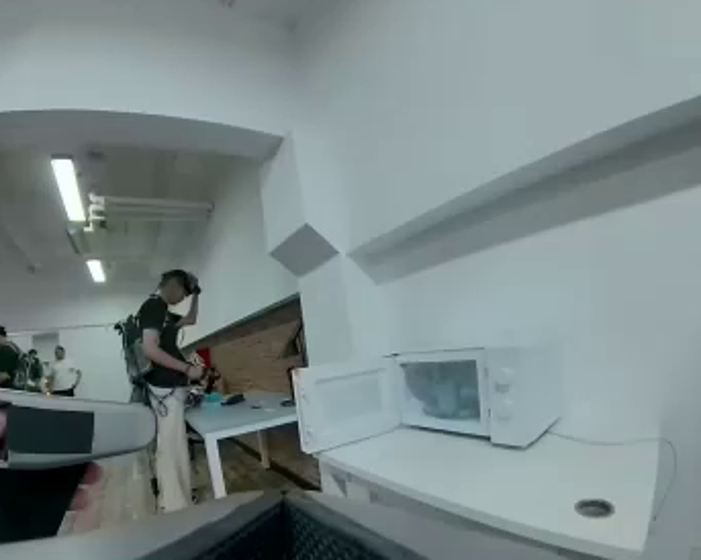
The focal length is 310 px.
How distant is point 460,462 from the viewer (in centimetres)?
62.9

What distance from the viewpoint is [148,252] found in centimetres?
470.9

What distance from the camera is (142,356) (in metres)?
1.691

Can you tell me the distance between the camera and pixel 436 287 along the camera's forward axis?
48.72 inches

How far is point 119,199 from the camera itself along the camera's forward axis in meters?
2.705

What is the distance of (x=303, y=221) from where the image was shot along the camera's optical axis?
4.501 feet

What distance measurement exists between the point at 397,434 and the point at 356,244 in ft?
2.638

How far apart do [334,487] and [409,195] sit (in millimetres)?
1023

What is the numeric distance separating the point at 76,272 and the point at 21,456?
6.315 meters

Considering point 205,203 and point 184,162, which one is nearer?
point 184,162

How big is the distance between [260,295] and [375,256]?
3.697 ft

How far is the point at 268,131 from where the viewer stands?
1.485 m

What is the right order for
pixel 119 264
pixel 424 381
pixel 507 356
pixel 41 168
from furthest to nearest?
pixel 119 264 → pixel 41 168 → pixel 424 381 → pixel 507 356

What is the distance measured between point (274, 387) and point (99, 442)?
8.208 ft

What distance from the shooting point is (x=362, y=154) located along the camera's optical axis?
133.3cm

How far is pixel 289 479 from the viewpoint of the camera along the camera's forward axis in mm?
2107

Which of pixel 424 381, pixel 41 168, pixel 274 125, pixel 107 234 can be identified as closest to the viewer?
pixel 424 381

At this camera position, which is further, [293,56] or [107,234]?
[107,234]

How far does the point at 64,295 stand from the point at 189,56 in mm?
5102

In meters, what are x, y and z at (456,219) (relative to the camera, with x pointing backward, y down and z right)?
(-1.177, -0.231, 0.400)

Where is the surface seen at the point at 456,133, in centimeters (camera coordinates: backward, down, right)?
(-98.6, -47.6, 34.9)

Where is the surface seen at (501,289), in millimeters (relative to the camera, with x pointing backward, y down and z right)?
(-1033, 20, 514)
